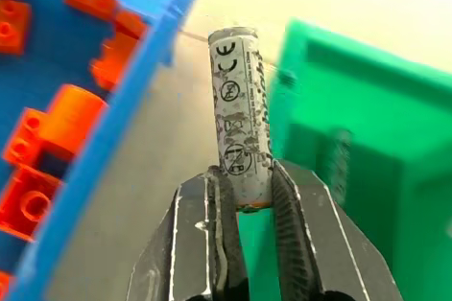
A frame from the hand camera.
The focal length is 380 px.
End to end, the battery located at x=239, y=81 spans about 5 cm.
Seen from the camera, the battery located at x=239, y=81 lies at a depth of 10 cm.
